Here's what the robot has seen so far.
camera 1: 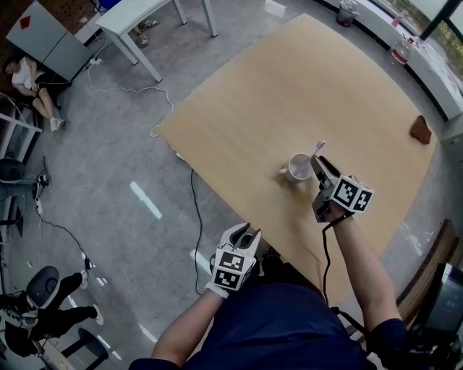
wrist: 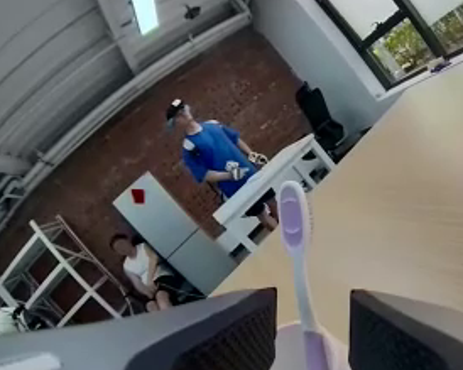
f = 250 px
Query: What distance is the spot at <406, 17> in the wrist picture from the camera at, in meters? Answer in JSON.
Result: {"value_m": 1.79}
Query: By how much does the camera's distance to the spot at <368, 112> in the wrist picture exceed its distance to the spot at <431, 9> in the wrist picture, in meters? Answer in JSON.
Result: {"value_m": 1.31}
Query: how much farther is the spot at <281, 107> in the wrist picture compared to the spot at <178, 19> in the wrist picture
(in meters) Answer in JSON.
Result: {"value_m": 0.56}
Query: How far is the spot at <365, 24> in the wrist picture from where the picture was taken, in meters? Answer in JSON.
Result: {"value_m": 2.27}
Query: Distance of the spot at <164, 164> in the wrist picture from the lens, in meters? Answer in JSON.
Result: {"value_m": 3.43}
